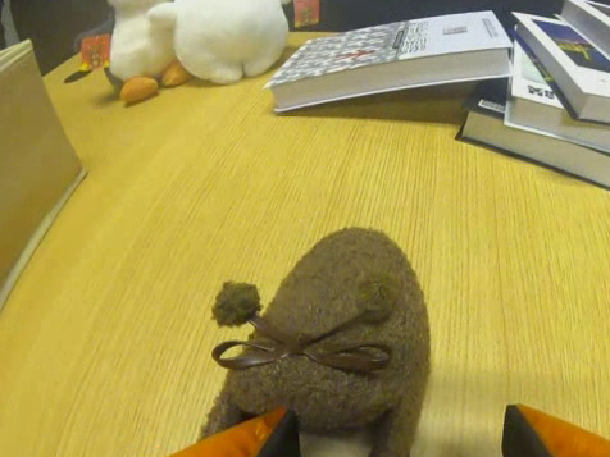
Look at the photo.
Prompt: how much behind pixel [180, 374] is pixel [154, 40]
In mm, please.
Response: 220

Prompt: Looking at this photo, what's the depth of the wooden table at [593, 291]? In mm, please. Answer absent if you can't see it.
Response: 233

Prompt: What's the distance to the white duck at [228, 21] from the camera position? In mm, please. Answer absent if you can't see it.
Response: 441

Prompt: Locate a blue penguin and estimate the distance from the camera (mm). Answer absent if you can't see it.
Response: absent

